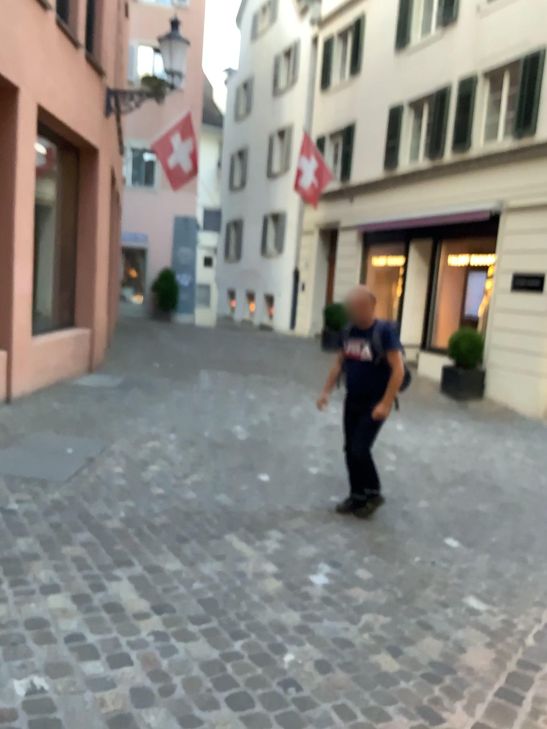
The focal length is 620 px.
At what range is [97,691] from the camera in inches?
79.4

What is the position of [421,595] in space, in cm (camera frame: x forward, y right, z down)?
(328, 79, 127)

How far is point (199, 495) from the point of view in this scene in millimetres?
4242

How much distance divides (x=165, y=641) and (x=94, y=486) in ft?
6.02

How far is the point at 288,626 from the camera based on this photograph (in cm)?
269

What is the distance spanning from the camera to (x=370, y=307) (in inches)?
169

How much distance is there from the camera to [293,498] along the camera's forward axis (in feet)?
14.4

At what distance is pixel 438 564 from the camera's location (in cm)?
380

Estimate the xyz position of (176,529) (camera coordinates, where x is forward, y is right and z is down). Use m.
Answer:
(3.61, -0.56, 1.01)

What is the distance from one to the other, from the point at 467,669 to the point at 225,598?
1086 mm

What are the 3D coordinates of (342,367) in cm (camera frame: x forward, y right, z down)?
(435, 49, 8)

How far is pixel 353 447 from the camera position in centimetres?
434

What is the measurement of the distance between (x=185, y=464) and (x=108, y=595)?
2164 mm

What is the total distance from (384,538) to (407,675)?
1.60m

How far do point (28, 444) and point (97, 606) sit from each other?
7.55 feet

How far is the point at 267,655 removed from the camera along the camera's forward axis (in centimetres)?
243

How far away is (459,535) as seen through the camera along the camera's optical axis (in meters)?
4.48
